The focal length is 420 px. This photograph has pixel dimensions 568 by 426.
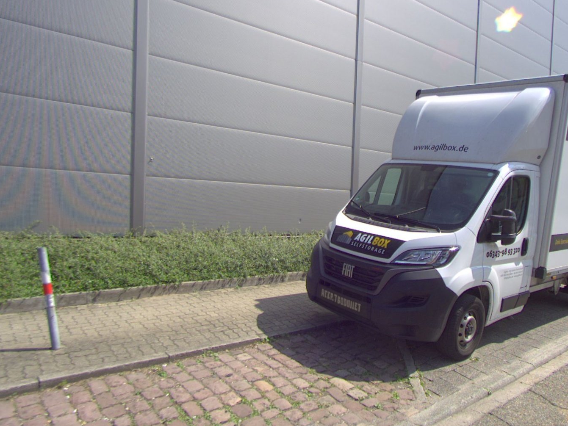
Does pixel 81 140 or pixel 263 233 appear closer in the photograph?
pixel 81 140

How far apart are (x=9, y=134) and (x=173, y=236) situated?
278 cm

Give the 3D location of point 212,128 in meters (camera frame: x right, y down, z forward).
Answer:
(-1.33, -1.54, 8.07)

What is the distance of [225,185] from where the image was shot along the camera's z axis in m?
8.23

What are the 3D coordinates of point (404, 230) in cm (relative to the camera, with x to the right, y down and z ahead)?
(129, 19, 441)

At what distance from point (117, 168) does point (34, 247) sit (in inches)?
69.0

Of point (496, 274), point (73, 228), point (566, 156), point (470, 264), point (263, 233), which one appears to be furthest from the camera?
point (263, 233)

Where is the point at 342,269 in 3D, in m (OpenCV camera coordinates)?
(0.66, 0.61, 4.66)

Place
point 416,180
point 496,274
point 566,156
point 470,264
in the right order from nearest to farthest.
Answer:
point 470,264
point 496,274
point 566,156
point 416,180

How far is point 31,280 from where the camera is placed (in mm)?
5435

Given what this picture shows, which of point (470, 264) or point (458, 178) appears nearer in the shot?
point (470, 264)

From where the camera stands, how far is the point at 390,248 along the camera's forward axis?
4.22 meters

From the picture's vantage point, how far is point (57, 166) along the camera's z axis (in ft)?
22.1

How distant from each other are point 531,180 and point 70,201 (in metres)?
6.58

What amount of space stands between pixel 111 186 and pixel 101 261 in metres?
1.63

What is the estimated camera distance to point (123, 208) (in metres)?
7.25

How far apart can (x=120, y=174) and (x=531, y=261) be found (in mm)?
6288

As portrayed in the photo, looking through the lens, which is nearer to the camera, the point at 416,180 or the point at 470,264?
the point at 470,264

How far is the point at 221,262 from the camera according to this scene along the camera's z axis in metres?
6.84

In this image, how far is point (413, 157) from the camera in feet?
18.0

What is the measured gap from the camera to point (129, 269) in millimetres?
6032

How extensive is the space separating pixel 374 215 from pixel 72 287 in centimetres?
383

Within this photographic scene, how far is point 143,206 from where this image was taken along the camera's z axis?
738 cm
